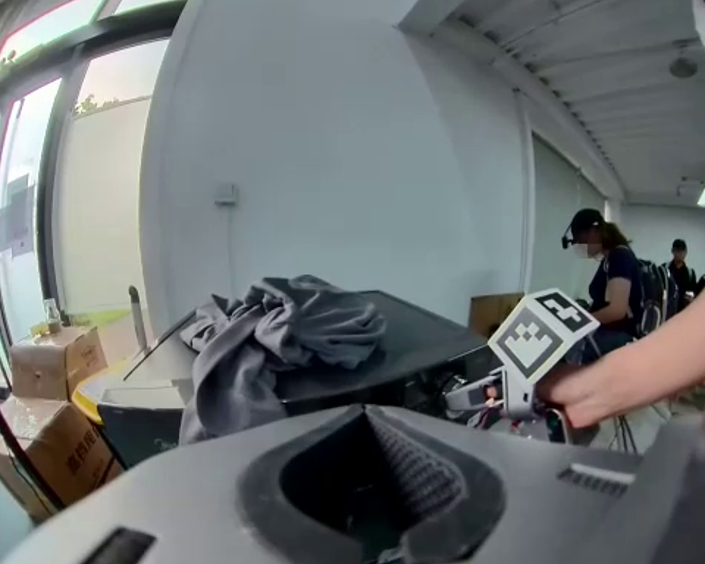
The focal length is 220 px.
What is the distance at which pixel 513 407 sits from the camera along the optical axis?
16.4 cm

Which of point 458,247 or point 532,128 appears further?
point 532,128

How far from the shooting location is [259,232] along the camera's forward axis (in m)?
0.85

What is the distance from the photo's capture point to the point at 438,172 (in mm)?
1052

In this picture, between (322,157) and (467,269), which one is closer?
(322,157)

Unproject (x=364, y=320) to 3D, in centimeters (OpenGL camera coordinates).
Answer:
(1.8, -5.8, -32.7)

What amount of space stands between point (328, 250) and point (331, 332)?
2.271 feet

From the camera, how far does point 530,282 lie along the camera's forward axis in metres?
1.56

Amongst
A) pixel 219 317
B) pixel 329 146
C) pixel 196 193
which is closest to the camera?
pixel 219 317

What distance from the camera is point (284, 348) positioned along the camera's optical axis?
0.790 feet

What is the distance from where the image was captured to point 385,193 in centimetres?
98.1

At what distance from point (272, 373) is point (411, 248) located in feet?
3.11

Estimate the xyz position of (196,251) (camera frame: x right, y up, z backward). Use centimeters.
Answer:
(-61.7, 12.6, -78.1)

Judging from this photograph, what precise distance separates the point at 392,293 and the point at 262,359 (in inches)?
34.77

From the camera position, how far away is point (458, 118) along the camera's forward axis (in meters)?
1.05

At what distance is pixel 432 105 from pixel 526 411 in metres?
1.39

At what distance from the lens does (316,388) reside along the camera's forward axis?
0.23 m

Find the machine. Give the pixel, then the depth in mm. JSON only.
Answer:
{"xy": [411, 341], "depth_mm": 350}
